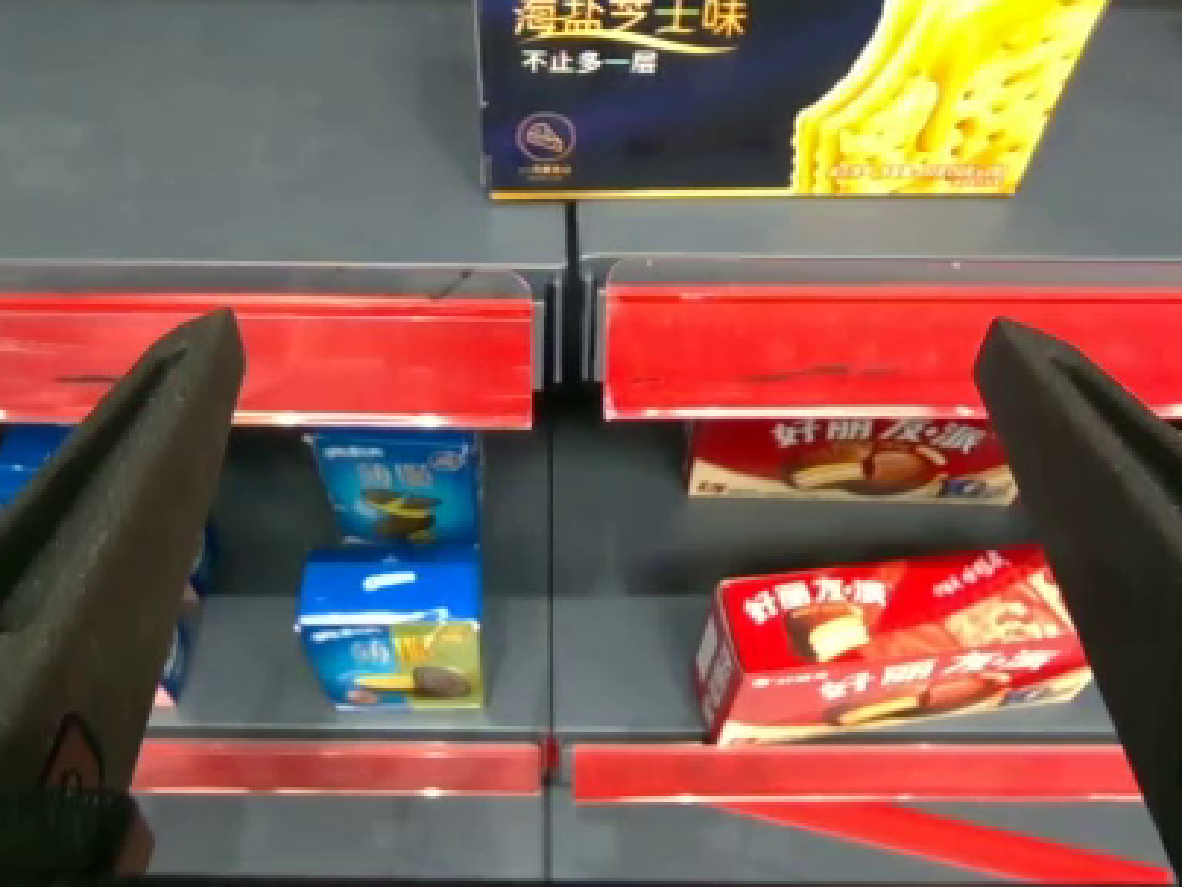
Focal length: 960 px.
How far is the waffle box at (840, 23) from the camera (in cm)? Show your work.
Real span: about 15.3 cm
Opposite edges: (478, 23), (1095, 23)
Span in pixels = 1095 - 478 = 617 px
Distance from the camera = focal length * real span / span in pixels = 960 * 15.3 / 617 = 23.8 cm
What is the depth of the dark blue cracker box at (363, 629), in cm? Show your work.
Real span: about 9.8 cm
Opposite edges: (296, 631), (478, 626)
Span in pixels = sqrt((478 - 296)^2 + (631 - 626)^2) = 182 px
Distance from the camera = focal length * real span / span in pixels = 960 * 9.8 / 182 = 51.7 cm
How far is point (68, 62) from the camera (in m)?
0.331
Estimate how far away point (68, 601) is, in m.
0.078
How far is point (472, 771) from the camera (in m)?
0.610
